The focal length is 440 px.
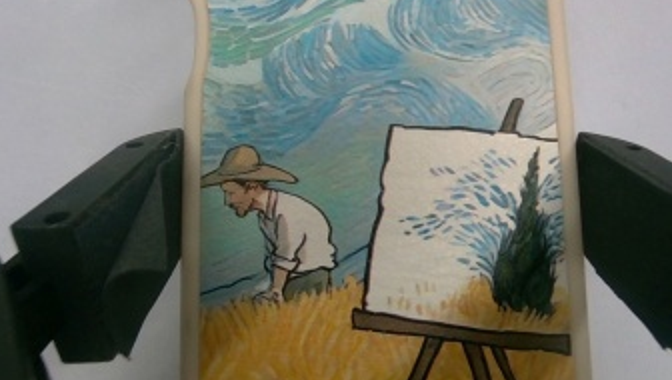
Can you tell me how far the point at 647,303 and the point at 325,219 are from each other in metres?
0.06

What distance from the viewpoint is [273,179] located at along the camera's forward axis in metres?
0.08

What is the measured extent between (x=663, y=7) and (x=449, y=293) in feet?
0.58

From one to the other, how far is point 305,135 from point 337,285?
28 mm

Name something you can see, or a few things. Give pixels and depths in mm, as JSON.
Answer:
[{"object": "phone case", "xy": [377, 141], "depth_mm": 80}]

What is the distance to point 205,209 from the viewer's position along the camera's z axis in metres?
0.08

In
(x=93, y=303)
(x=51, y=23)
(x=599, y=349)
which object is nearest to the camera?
(x=93, y=303)

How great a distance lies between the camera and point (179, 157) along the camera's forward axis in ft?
0.27

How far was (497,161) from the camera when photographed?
8.0 cm

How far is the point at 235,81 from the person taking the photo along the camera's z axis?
8.2 cm

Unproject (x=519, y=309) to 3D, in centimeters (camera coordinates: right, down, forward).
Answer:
(3.3, 2.1, 7.6)

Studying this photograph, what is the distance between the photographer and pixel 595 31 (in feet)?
0.54

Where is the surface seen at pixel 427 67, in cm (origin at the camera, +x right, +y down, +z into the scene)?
(1.7, -2.4, 8.2)

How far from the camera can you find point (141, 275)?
7.5 centimetres

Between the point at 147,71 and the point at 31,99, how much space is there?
0.04 meters

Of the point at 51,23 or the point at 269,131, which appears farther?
the point at 51,23

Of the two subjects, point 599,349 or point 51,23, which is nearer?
point 599,349

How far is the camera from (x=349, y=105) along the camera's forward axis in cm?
8.1
